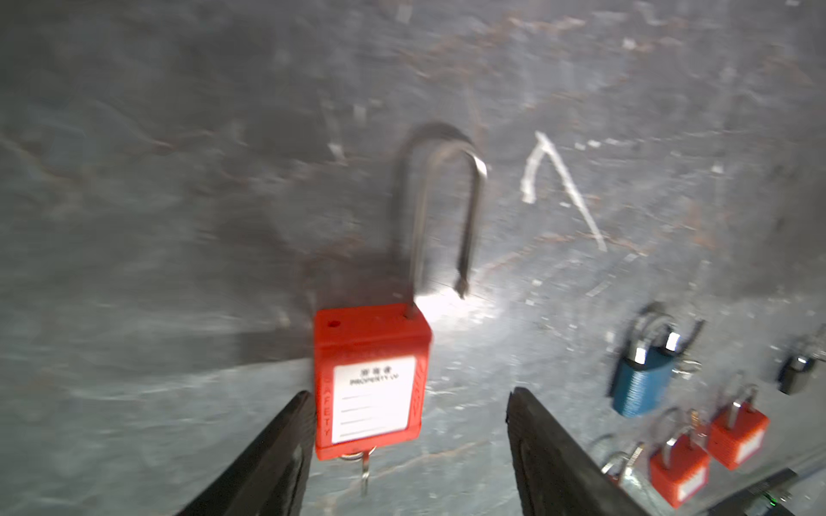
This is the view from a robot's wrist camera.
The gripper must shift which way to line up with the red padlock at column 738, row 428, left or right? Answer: right
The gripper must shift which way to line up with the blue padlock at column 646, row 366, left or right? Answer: right
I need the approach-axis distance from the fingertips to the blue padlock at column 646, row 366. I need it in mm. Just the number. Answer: 60
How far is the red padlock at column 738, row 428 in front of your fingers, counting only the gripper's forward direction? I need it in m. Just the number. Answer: 0.093
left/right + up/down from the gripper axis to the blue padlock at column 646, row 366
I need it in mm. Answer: 141 to the right, 50 down
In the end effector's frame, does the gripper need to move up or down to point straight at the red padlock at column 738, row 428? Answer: down
